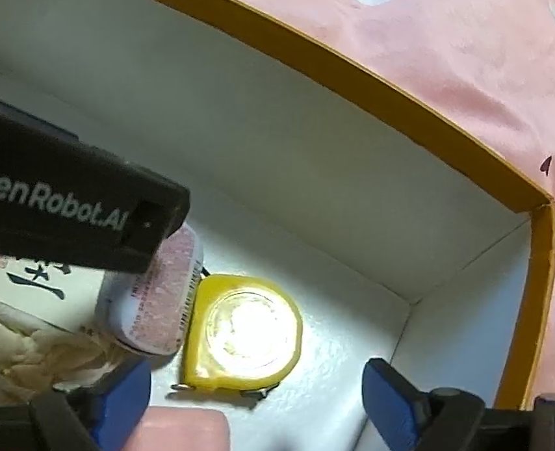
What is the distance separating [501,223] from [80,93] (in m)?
0.216

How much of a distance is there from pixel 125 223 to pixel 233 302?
0.105m

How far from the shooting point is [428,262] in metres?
0.223

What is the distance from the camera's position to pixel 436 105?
13.47 inches

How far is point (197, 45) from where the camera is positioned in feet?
0.606

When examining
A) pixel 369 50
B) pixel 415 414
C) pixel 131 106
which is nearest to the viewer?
pixel 415 414

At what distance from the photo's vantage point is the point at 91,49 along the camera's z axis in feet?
0.692

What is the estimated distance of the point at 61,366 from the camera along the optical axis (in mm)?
172

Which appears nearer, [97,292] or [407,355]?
[97,292]

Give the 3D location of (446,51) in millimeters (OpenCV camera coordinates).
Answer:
(133, -137, 350)

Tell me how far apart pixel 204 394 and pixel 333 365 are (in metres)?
0.064

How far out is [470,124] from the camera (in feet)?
1.087

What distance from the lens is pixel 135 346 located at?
0.178 metres

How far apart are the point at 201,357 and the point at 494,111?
0.903 feet

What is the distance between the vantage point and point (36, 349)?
0.169 metres

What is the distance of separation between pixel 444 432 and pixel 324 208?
15.6 centimetres

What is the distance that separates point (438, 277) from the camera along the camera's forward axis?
22.6 cm

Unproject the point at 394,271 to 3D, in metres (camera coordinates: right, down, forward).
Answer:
(0.059, 0.023, 0.239)

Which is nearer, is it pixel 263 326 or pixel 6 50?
pixel 263 326

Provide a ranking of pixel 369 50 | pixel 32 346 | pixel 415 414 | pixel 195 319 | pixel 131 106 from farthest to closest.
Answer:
1. pixel 369 50
2. pixel 131 106
3. pixel 195 319
4. pixel 32 346
5. pixel 415 414

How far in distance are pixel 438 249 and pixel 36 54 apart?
228 mm

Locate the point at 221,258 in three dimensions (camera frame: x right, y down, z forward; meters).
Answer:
(-0.027, 0.016, 0.236)

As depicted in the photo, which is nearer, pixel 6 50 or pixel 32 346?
pixel 32 346
